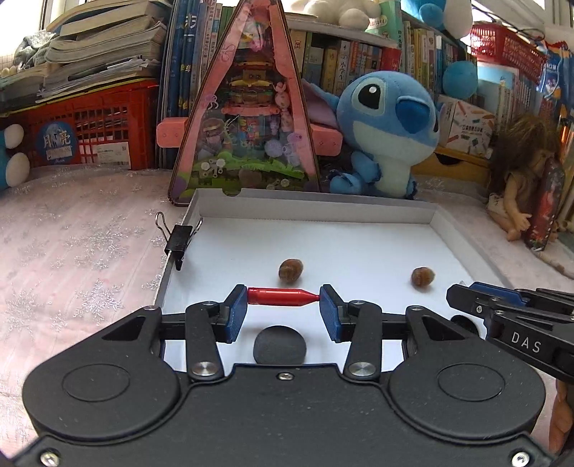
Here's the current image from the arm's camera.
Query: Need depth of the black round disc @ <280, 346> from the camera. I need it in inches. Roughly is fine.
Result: around 6 inches
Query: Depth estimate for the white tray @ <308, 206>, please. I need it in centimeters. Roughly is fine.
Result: around 29 centimeters
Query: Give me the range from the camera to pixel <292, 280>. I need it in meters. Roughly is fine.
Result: around 0.21 meters
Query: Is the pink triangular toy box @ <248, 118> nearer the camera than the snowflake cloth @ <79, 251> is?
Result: no
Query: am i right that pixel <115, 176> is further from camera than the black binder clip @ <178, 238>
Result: yes
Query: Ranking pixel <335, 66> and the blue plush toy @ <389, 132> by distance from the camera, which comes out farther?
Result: pixel <335, 66>
